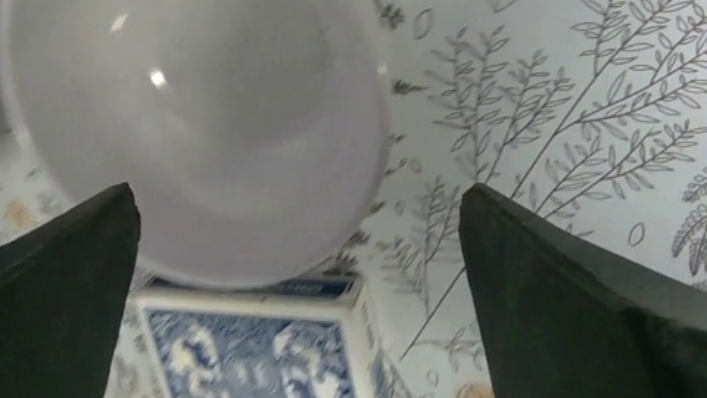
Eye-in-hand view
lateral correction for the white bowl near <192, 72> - Left
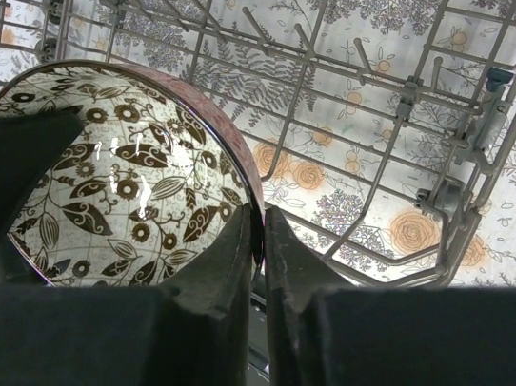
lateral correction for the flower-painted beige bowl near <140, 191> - Left
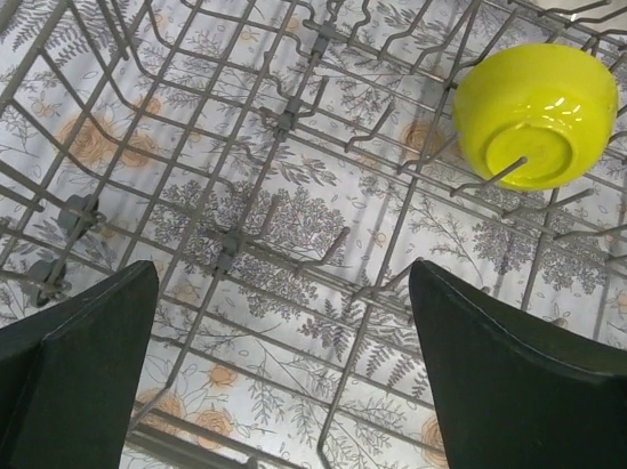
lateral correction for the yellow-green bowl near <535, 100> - Right
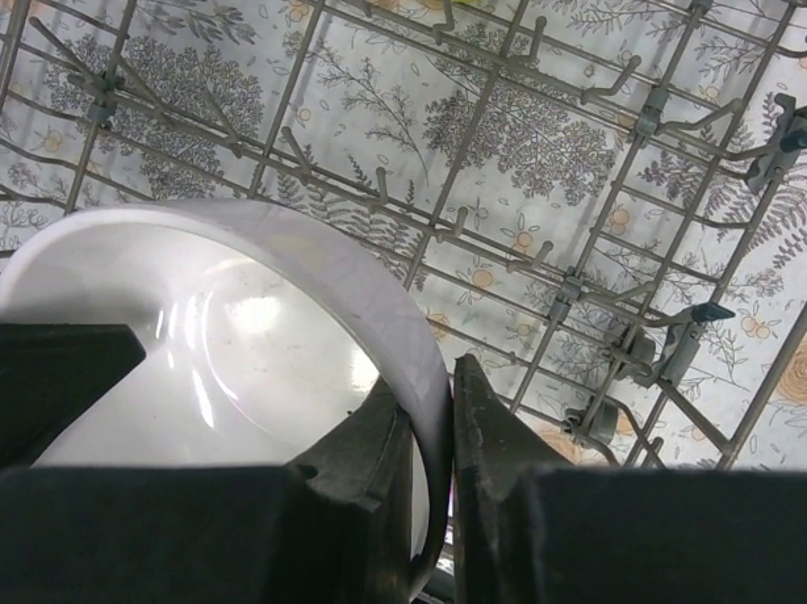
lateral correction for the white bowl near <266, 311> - Left
